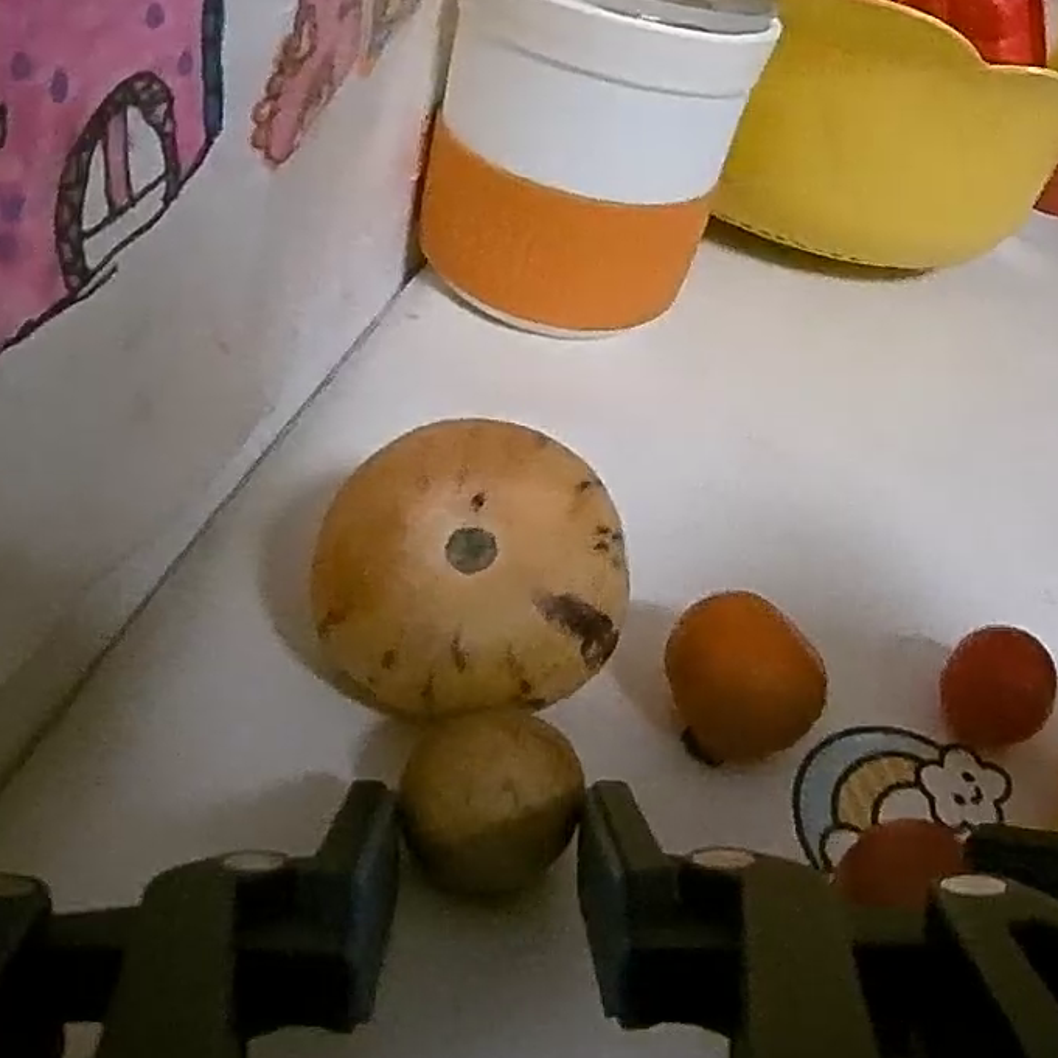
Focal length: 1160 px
Sweeping upward from the bottom border of the picture, would the tan melon-like fruit @ (471,567) be reached after the white-and-orange jar?
no
If this scene were split into depth-ordered layers for compositing, would the layer for the small brown round fruit @ (488,791) sit below the layer for the white-and-orange jar?
no
